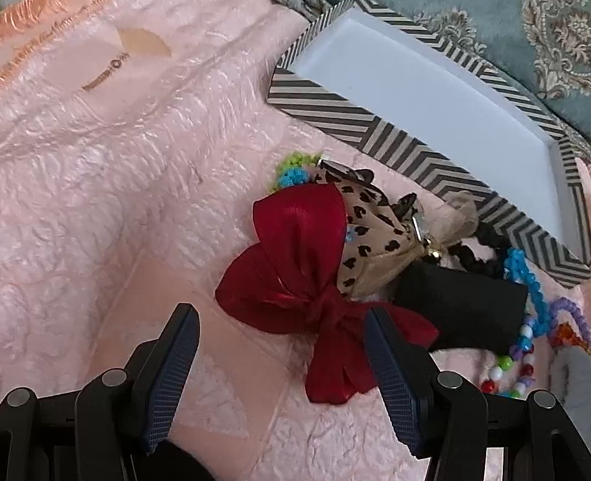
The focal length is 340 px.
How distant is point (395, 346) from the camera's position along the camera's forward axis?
0.305ft

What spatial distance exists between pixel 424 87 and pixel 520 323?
253 millimetres

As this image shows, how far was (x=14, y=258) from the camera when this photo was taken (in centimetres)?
13.6

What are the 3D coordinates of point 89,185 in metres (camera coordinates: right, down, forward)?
(-0.107, -0.028, 0.155)

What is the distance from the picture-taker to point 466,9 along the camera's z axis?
349 millimetres

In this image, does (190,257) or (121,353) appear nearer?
(121,353)

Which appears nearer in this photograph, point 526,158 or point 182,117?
point 182,117

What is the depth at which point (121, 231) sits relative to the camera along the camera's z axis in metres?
0.154

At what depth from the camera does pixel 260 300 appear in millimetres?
156

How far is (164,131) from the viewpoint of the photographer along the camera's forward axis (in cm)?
17.7

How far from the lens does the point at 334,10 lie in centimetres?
30.1

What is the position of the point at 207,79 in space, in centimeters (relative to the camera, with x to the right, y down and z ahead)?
(-5.9, -11.0, 21.0)

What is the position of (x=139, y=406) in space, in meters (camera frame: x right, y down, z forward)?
(-0.035, 0.038, 0.067)

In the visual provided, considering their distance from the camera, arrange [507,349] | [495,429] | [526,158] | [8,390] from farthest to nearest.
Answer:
[526,158]
[507,349]
[8,390]
[495,429]

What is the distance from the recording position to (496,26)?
34.5cm

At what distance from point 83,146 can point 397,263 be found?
0.594ft

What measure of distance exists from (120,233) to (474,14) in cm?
49.0

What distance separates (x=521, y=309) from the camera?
0.599 ft

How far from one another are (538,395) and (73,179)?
0.215 m

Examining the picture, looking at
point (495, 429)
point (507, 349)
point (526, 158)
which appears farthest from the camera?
point (526, 158)

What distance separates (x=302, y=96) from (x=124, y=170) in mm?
132

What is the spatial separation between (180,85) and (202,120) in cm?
5.0

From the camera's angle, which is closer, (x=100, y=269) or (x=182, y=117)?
(x=100, y=269)
